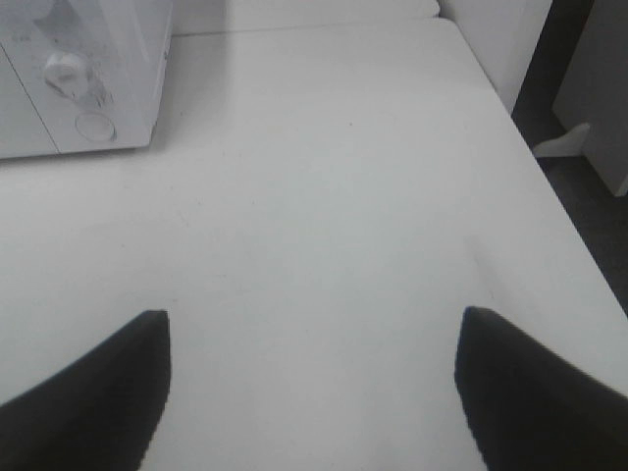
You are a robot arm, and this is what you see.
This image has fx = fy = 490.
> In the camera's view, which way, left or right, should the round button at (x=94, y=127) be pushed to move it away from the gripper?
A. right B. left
B
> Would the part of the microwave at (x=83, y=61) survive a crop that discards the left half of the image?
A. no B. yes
A
